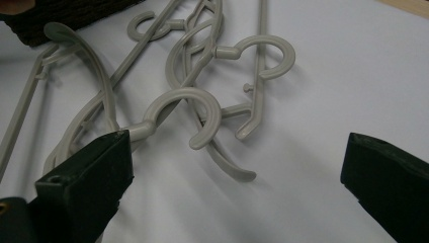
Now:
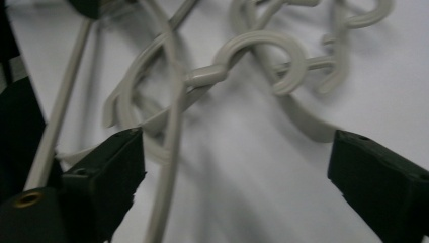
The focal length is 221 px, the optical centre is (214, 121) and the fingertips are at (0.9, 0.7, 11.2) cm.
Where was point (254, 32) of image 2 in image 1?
[179, 90]
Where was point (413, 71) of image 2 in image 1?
[320, 110]
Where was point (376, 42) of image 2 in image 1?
[292, 84]
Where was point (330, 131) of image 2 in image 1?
[245, 174]
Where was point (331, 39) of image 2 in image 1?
[250, 88]
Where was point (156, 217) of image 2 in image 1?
out of view
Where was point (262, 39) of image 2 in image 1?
[185, 96]
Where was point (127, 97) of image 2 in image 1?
[66, 154]
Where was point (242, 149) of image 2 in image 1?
[174, 193]
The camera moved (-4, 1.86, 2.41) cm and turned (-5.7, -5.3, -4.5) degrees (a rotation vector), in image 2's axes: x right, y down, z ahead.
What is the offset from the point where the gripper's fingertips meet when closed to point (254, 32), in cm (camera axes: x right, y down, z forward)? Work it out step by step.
Match in image 1: (179, 90)
Lens distortion: small
Corrected for the turn = (179, 90) rotated by (5.7, 5.3, 4.5) degrees = (203, 66)
Shift in x = 203 - 254 = -51 px
Pixels from centre = 203 - 214 = -11 px
Depth = (focal length * move right - pixels from centre * move ahead) / shift = (221 * (-4) - (-11) * 2.41) / (-51) = (-884 - (-26.51)) / (-51) = -857.49 / (-51) = 16.8 cm
Right of the camera = (x - centre x) * depth / focal length = (254 - 214) * 16.8 / 221 = 3.0 cm
Down from the camera = (y - centre y) * depth / focal length = (32 - 121) * 16.8 / 221 = -6.8 cm
Offset = (right, down, depth) - fingertips = (3.0, -6.8, 16.8) - (0.9, 0.7, 11.2) = (2.1, -7.5, 5.6) cm
Would closing now pinch that exact spot? no
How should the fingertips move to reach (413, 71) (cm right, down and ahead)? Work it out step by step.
Match in image 1: (320, 110)
Lens distortion: small
Corrected for the turn = (320, 110) rotated by (5.7, 5.3, 4.5) degrees = (349, 96)
Shift in x = 349 - 413 = -64 px
Pixels from centre = 349 - 214 = 135 px
Depth = (focal length * move right - pixels from centre * move ahead) / shift = (221 * (-4) - 135 * 2.41) / (-64) = (-884 - 325.35) / (-64) = -1209.35 / (-64) = 18.9 cm
Right of the camera ≈ 17.2 cm
Down from the camera ≈ -4.3 cm
Offset = (right, down, depth) - fingertips = (17.2, -4.3, 18.9) - (0.9, 0.7, 11.2) = (16.3, -5.0, 7.7) cm
Would closing now pinch that exact spot? no
